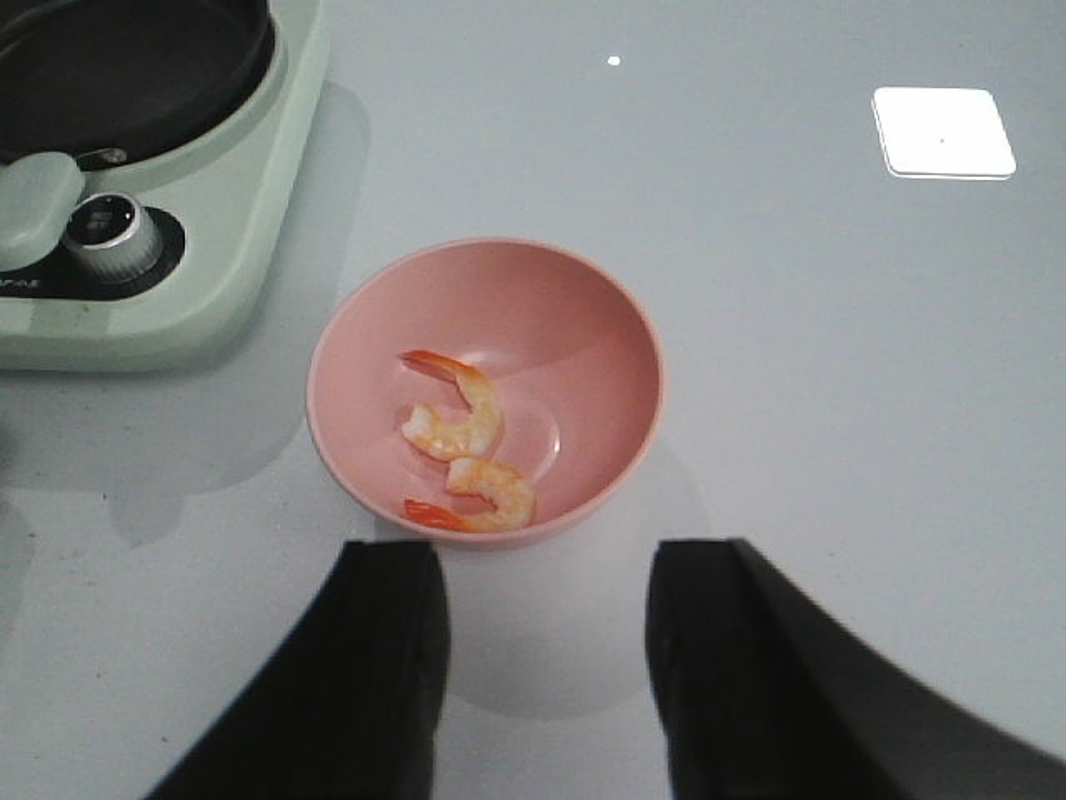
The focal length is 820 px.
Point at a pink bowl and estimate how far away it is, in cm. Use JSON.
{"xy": [520, 309], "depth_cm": 35.8}
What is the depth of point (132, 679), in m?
0.31
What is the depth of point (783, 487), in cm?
34.6
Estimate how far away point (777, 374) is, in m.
0.38
